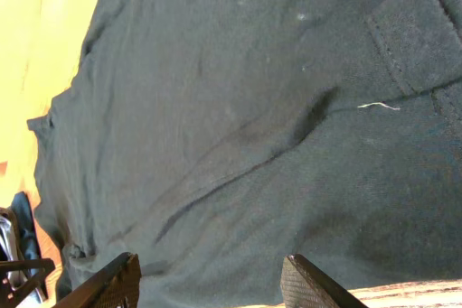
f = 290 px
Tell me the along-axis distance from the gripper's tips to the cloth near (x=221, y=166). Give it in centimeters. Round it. approximately 11 cm
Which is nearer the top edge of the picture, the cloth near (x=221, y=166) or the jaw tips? the cloth near (x=221, y=166)
